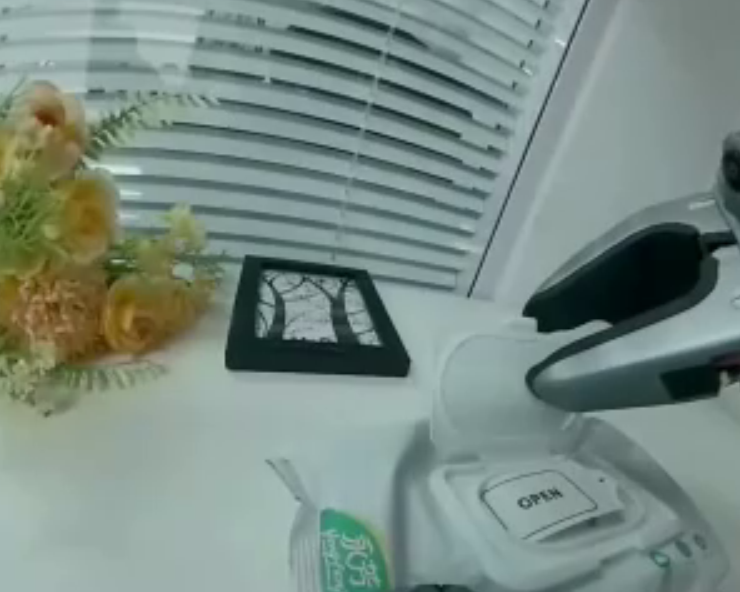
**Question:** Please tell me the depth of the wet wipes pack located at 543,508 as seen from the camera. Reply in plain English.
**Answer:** Somewhere near 11.1 cm.

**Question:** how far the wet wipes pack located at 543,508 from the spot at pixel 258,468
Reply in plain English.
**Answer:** 12.7 cm

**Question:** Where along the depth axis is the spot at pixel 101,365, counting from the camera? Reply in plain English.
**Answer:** The spot at pixel 101,365 sits about 20.5 cm away.

